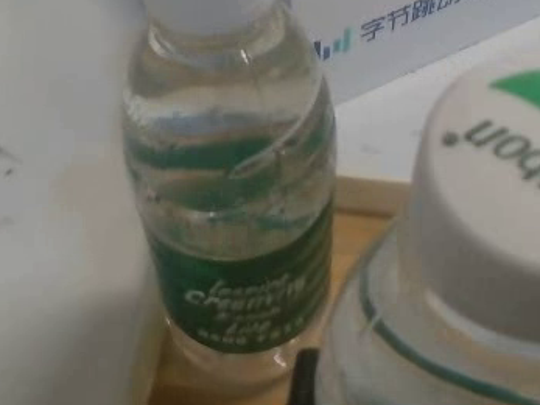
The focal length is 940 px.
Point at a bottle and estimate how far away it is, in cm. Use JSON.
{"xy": [229, 116], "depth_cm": 22.5}
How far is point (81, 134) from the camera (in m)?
0.415
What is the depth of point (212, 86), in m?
0.219
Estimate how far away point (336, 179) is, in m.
0.375
